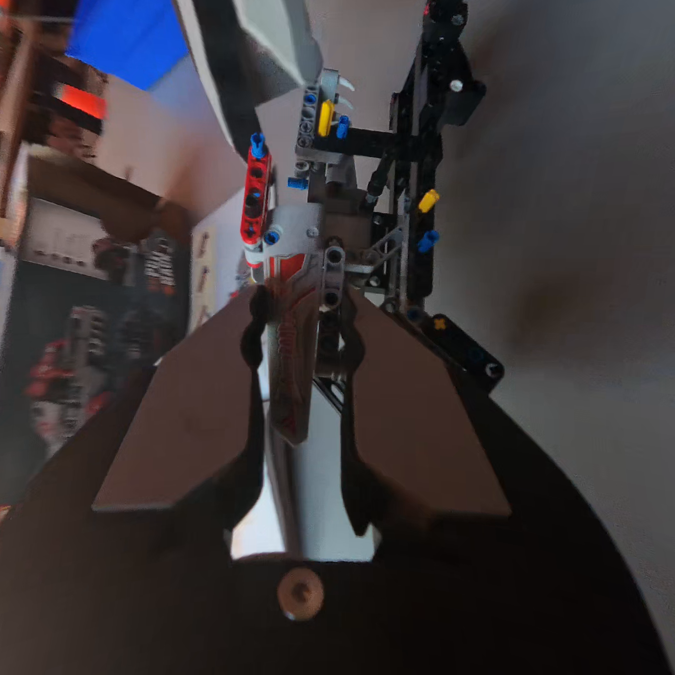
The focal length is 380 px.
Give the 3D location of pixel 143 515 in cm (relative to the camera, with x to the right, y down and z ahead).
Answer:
(-3.2, 2.9, 6.1)

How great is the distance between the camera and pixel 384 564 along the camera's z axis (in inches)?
2.18

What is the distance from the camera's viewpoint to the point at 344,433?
0.258 ft

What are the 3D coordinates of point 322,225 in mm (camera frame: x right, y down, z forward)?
(-6, -41, 138)

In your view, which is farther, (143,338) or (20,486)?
(143,338)

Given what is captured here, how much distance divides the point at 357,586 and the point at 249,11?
0.143 m

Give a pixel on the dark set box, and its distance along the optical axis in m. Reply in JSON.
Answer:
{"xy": [85, 339], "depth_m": 0.277}

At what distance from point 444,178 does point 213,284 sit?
0.714 ft

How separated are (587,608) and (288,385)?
0.092m

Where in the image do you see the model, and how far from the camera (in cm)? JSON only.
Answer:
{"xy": [417, 175], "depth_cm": 14.9}

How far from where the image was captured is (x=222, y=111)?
162mm

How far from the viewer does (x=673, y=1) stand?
0.157 meters

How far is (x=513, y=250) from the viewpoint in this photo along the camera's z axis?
7.12 inches

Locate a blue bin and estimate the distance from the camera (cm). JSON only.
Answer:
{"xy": [129, 17], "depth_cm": 40.5}

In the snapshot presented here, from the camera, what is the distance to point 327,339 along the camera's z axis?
0.135m

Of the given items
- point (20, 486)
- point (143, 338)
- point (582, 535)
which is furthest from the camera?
point (143, 338)

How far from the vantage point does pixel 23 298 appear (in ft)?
0.827

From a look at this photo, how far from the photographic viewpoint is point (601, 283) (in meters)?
0.158

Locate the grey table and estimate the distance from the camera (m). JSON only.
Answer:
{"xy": [615, 215], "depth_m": 0.159}

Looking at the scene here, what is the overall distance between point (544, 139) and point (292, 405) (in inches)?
6.44

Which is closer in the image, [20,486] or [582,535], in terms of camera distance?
[582,535]
